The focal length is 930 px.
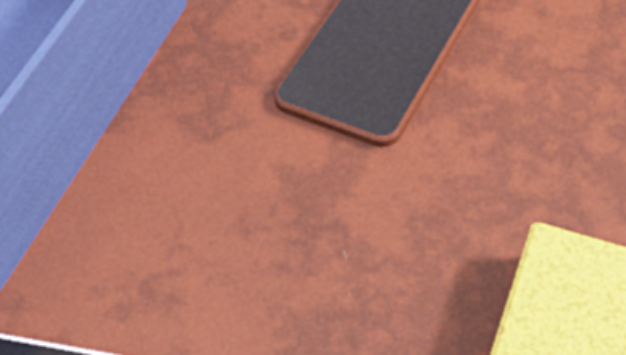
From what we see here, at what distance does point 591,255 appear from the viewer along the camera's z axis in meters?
0.382

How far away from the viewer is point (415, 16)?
1.634ft

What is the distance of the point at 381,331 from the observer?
0.400 meters

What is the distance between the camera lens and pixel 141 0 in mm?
475
